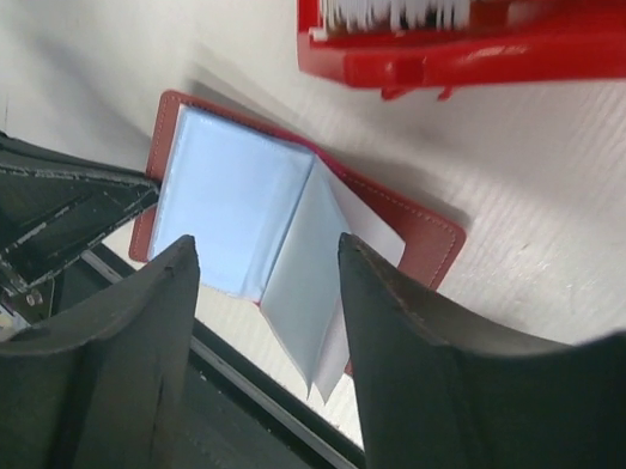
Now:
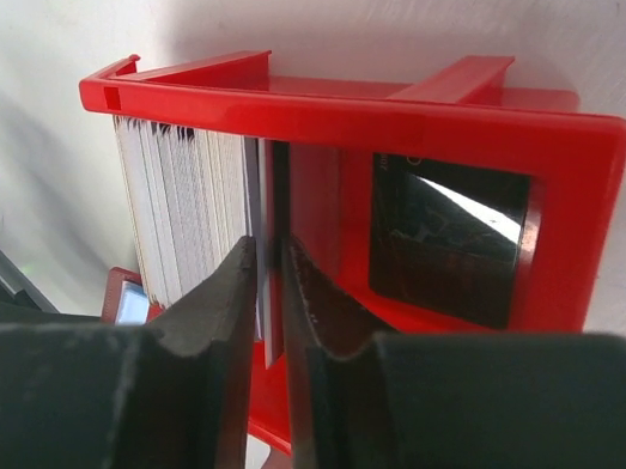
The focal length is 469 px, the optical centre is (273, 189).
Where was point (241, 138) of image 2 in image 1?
out of view
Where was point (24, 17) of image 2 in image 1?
out of view
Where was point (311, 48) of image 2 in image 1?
out of view
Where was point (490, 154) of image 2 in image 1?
moved
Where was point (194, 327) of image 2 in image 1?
on the gripper
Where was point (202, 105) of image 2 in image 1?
out of view
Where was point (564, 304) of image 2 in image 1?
moved
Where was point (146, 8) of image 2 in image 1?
out of view
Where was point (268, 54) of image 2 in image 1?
out of view
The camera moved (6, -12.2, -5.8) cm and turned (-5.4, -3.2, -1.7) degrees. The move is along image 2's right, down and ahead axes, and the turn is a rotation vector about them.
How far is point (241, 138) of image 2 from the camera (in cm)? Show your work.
In image 1: out of view, so can't triangulate
Depth by eye ≈ 13.2 cm
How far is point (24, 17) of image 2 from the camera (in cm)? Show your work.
In image 1: out of view, so can't triangulate
Depth by eye ≈ 28.7 cm
